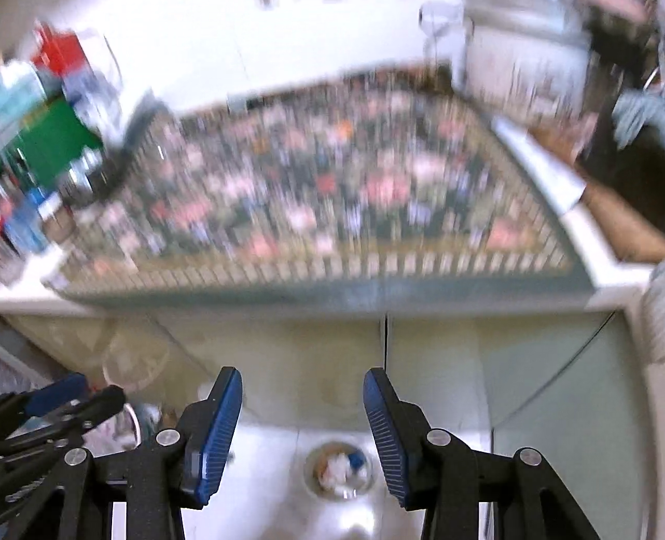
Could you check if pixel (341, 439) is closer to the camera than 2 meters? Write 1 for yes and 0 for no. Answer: 1
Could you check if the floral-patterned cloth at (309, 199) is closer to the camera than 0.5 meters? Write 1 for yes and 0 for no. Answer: 1
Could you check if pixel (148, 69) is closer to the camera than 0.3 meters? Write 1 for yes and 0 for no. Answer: 0
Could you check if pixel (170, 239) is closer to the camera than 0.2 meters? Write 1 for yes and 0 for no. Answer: 0
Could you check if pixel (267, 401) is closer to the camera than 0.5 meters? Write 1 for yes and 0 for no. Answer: 0
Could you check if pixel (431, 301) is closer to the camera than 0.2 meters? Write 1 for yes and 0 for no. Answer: 0
